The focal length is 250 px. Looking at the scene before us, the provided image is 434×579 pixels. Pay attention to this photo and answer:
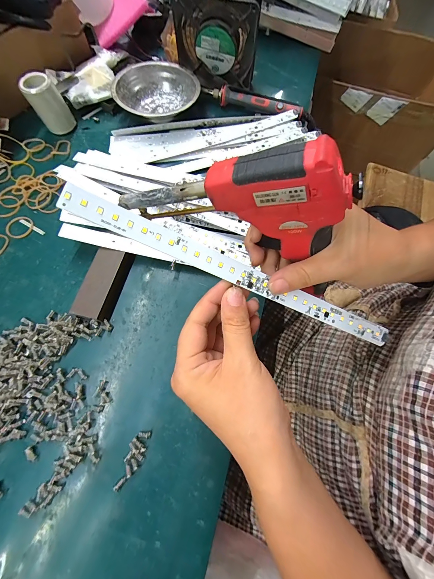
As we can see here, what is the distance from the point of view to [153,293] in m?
0.30

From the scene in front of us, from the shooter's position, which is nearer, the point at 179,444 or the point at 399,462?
the point at 399,462

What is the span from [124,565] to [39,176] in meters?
0.44

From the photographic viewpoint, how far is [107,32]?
1.379 feet

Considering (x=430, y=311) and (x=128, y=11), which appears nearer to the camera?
(x=430, y=311)

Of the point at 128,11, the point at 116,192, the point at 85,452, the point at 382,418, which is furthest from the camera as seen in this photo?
the point at 128,11

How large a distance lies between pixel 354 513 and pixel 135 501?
221 mm

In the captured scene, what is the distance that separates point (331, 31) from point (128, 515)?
780 mm

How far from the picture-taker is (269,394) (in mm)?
168

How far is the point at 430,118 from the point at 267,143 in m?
0.76

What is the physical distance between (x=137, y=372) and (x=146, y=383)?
1.5 centimetres

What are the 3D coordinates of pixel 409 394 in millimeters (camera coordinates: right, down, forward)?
(145, 78, 185)

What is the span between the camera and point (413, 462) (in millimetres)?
172

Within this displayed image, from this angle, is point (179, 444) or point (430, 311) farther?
point (179, 444)

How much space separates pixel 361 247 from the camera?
7.02 inches

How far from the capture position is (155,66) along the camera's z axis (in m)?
0.40

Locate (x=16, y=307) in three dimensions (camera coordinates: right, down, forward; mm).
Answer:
(-223, 19, 292)

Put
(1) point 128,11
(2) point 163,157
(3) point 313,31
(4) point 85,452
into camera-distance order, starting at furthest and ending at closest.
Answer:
(3) point 313,31 → (1) point 128,11 → (2) point 163,157 → (4) point 85,452

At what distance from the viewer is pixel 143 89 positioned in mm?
405

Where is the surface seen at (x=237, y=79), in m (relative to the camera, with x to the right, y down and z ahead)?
(0.034, -0.348, 0.399)

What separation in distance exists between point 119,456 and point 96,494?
31 mm

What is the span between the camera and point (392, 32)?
843 millimetres

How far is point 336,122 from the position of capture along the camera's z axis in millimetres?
828
